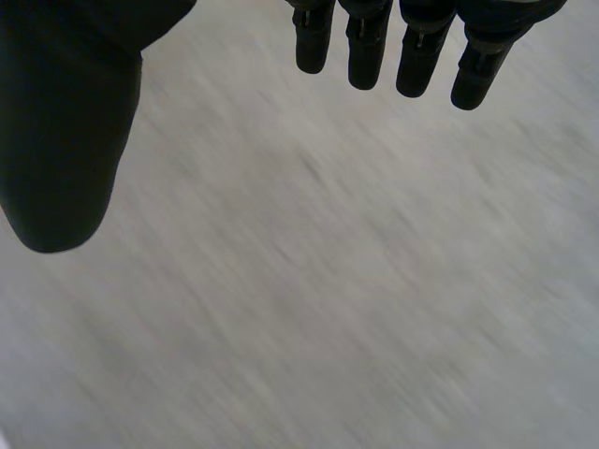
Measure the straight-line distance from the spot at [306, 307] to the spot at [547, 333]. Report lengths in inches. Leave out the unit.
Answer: 16.8
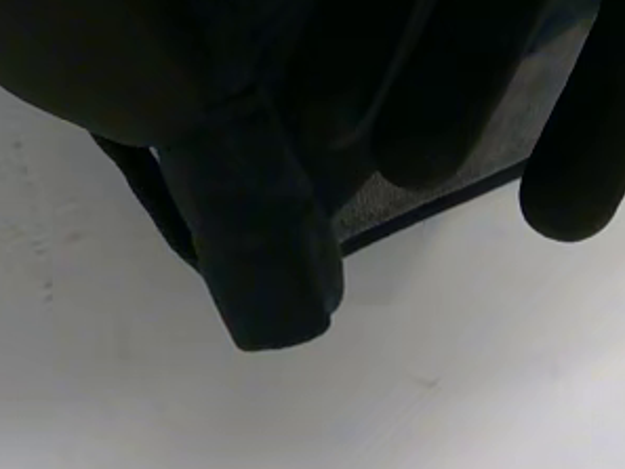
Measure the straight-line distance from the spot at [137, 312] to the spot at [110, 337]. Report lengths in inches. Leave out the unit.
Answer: 0.3
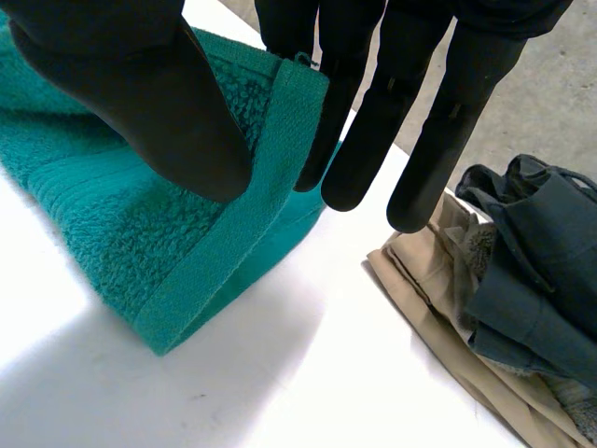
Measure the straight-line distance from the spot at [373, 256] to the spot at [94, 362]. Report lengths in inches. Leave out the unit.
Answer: 8.2
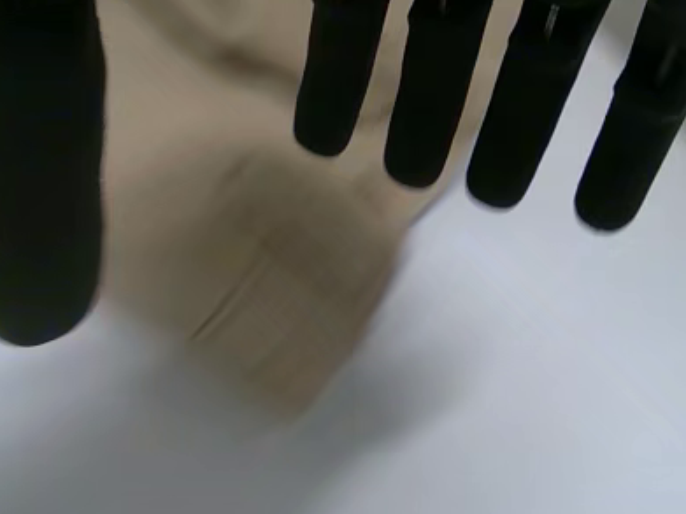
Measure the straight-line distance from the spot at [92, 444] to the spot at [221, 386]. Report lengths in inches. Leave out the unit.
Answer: 1.7
